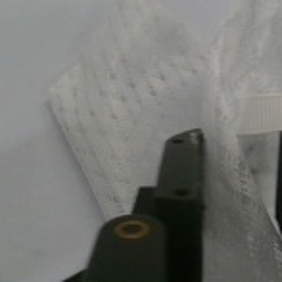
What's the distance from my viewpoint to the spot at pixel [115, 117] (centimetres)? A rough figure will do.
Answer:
Approximately 15 cm.
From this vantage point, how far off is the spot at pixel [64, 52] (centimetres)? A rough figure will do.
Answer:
Its depth is about 16 cm.
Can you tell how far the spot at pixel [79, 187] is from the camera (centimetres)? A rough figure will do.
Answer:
That's 14 cm.
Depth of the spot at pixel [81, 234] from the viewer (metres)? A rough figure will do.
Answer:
The camera is 0.14 m from the spot at pixel [81, 234].
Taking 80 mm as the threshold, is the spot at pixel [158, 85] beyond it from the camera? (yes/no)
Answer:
Yes
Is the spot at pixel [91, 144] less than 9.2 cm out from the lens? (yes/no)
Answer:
No
